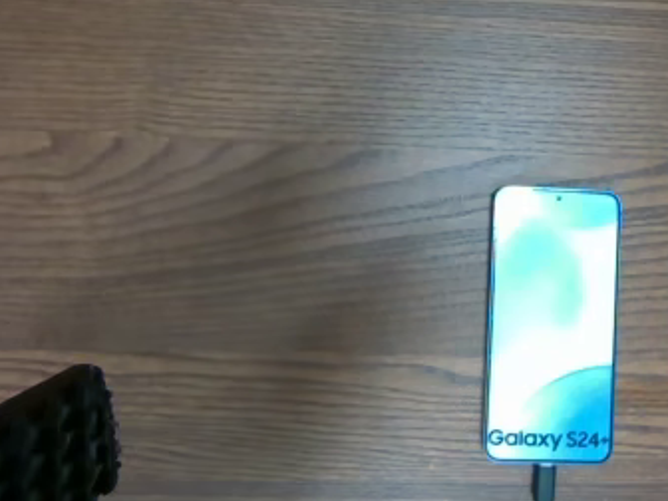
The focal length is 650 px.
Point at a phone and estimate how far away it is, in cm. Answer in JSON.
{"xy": [553, 239], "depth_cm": 37.4}
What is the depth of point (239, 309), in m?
0.368
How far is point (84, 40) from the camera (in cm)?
36.8
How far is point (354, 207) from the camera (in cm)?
37.6
